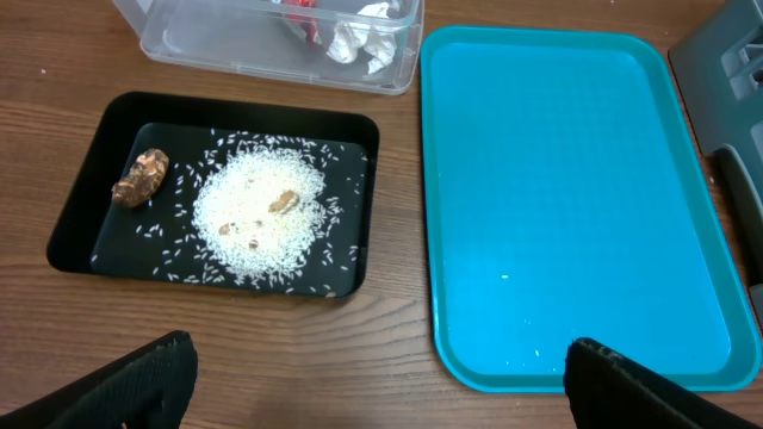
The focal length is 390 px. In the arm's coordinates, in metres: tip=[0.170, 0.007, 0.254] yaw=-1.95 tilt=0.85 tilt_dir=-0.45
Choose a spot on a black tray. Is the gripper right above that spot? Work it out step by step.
Black tray: pixel (97, 246)
Spot straight below the gripper: (358, 368)
Error right in the image: about -0.247 m
Error up in the image: about 0.104 m
Image right, in the arm's axes = (cos(yaw), sin(yaw)) = (cos(-1.95), sin(-1.95)) = (-0.370, -0.929)
Image up, in the arm's axes = (-sin(yaw), cos(yaw)) = (0.929, -0.370)
Move = error right * image right + error up * image up = -0.247 * (-0.370, -0.929) + 0.104 * (0.929, -0.370) = (0.188, 0.191) m
New position = tip + move = (0.170, 0.007) + (0.188, 0.191) = (0.358, 0.198) m
Length of the move = sqrt(0.188^2 + 0.191^2) = 0.268 m
Lined up (within 0.02 m)? 0.268 >= 0.02, so no
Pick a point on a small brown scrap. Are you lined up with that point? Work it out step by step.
Small brown scrap: pixel (134, 190)
Spot straight below the gripper: (358, 368)
Error right in the image: about -0.212 m
Error up in the image: about 0.151 m
Image right, in the arm's axes = (cos(yaw), sin(yaw)) = (cos(-1.95), sin(-1.95)) = (-0.370, -0.929)
Image up, in the arm's axes = (-sin(yaw), cos(yaw)) = (0.929, -0.370)
Move = error right * image right + error up * image up = -0.212 * (-0.370, -0.929) + 0.151 * (0.929, -0.370) = (0.219, 0.141) m
New position = tip + move = (0.170, 0.007) + (0.219, 0.141) = (0.389, 0.148) m
Length of the move = sqrt(0.219^2 + 0.141^2) = 0.260 m
Lined up (within 0.02 m)? 0.260 >= 0.02, so no
